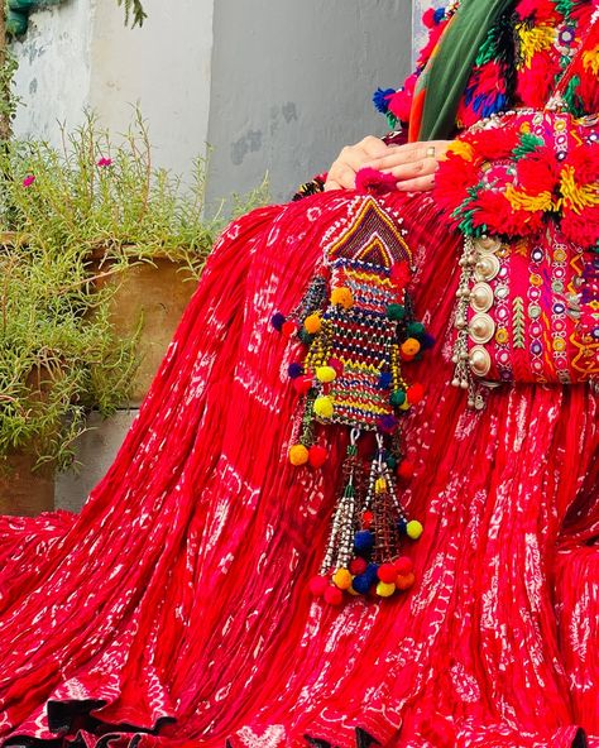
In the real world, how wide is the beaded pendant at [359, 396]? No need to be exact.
0.1 m

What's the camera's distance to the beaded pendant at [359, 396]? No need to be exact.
1.7 m

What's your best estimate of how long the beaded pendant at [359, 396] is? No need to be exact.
0.4 m

